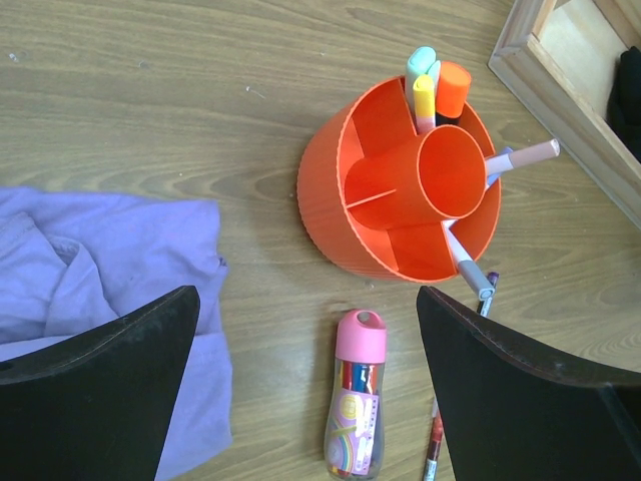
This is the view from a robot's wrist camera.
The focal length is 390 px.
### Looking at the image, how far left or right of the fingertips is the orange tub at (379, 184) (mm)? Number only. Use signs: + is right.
47

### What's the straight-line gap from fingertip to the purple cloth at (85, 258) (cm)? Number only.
17.5

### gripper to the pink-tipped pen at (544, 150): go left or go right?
right

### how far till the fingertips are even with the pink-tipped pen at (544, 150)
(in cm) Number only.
13.8

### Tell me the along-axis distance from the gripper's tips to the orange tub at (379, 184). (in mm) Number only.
135

